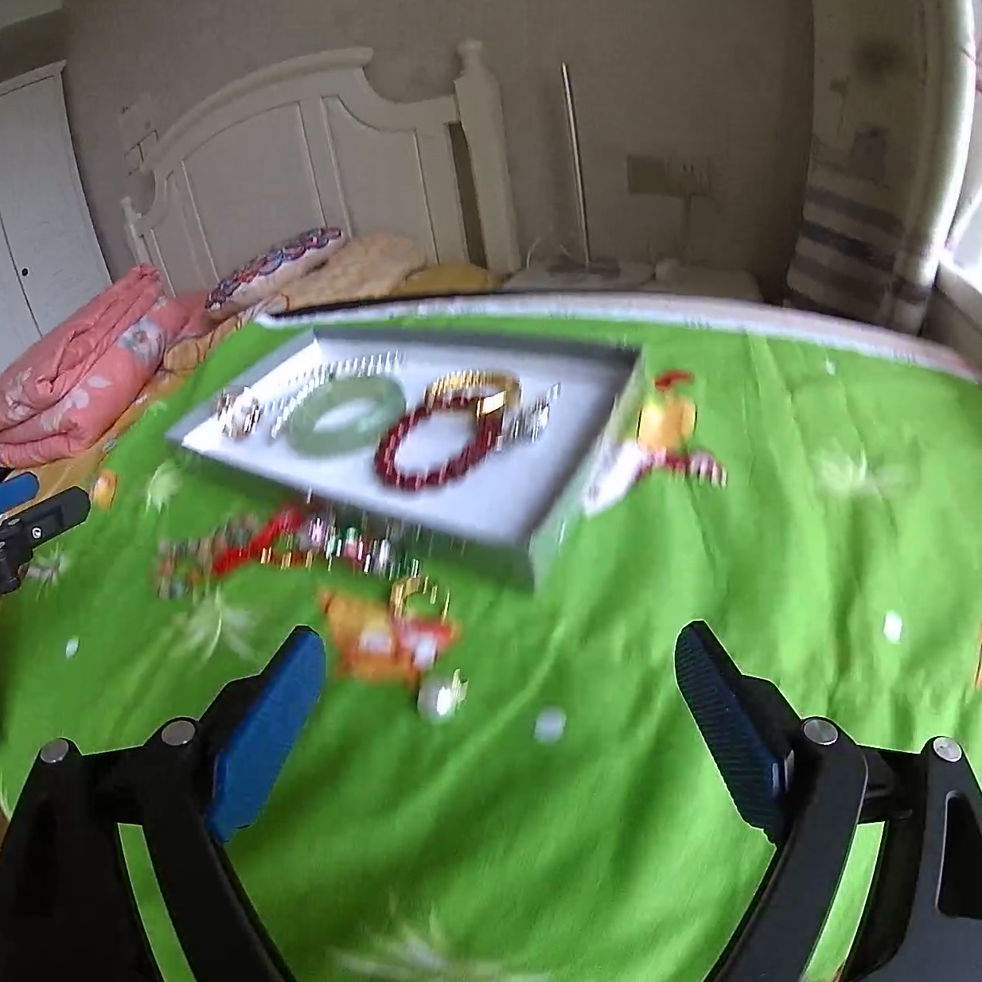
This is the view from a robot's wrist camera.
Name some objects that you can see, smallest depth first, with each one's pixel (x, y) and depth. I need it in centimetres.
gold ring: [403, 589], 20.7 cm
colorful beaded bracelet: [291, 539], 22.5 cm
white jewelry tray: [510, 515], 23.2 cm
red bead bracelet: [489, 431], 26.7 cm
green jade bangle: [302, 432], 28.5 cm
gold bangle: [508, 395], 28.7 cm
silver hair clip: [239, 418], 33.8 cm
patterned pillow: [262, 277], 86.8 cm
white wooden headboard: [287, 148], 96.5 cm

